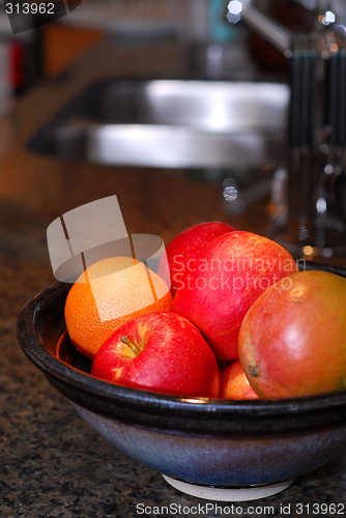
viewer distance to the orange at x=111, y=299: 29.5 inches.
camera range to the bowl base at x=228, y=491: 27.3 inches.
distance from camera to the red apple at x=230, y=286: 28.1 inches.
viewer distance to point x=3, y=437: 30.9 inches.
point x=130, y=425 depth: 25.4 inches.
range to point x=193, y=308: 28.4 inches.
